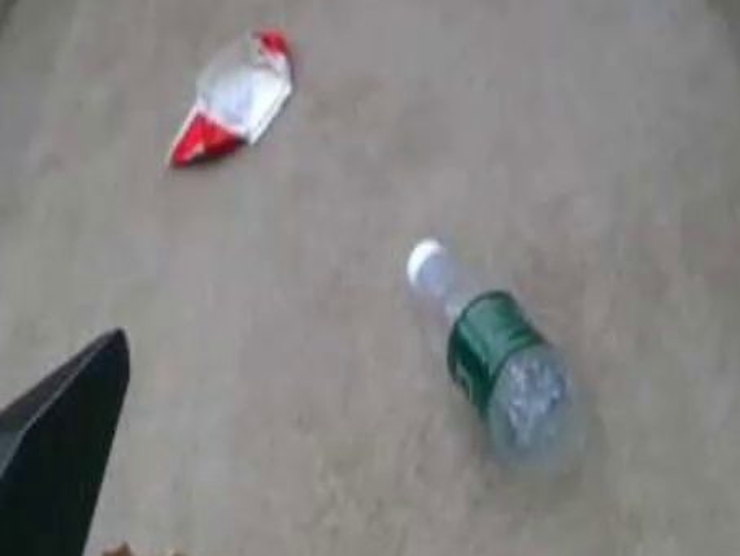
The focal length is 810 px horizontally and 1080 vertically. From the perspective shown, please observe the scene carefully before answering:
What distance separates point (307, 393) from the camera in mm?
626

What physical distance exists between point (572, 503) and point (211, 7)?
0.72 m

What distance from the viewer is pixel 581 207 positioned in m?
0.61

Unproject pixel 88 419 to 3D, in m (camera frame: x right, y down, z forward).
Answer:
(-0.041, 0.015, 0.120)

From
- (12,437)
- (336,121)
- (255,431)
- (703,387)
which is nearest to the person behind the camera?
(12,437)

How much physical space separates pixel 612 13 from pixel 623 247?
0.700ft

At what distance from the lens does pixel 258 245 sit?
737mm

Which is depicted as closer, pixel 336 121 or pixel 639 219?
pixel 639 219

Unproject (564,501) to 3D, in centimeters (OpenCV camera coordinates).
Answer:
(11.9, 10.1, 49.9)

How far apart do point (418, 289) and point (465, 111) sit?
0.578ft

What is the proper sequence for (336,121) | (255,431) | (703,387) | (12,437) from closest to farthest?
(12,437) → (703,387) → (255,431) → (336,121)

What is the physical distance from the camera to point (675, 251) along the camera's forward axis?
1.829ft

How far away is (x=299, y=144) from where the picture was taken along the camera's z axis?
794 mm

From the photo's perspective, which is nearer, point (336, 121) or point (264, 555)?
point (264, 555)

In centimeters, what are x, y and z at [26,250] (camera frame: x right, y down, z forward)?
(-37.7, -2.5, 89.1)

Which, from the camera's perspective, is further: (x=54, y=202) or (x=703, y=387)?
(x=54, y=202)

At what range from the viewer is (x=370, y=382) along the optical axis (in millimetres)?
607

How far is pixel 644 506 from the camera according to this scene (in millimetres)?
479

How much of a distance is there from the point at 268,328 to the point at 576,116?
29.0 cm

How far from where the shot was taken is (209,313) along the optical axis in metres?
0.72

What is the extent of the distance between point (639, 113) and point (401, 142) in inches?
8.37

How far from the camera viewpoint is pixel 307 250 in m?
0.71

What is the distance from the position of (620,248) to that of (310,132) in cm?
33.8
